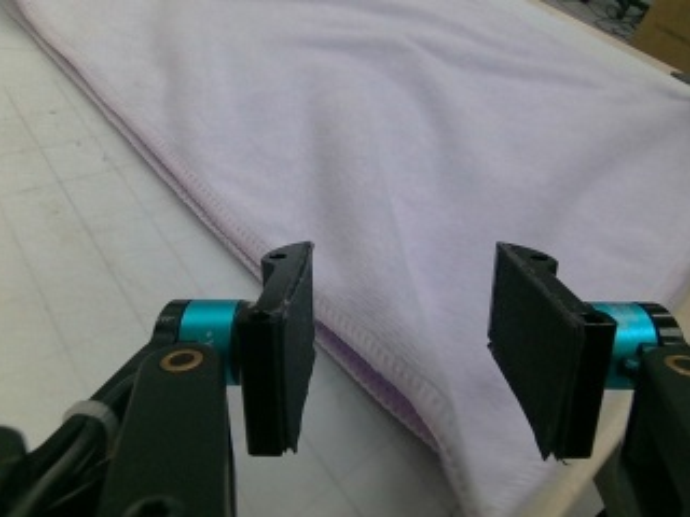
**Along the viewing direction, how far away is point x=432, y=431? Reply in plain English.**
That's 4.8 inches.

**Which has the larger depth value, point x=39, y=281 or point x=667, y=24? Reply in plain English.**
Point x=667, y=24 is the farther one.

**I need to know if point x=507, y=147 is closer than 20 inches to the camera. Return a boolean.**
True

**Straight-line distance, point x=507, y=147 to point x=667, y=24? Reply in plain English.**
Straight line: 108.2 inches.

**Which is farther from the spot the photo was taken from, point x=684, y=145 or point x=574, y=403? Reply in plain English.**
Looks like point x=684, y=145.

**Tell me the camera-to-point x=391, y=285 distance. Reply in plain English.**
I'd say 6.5 inches.

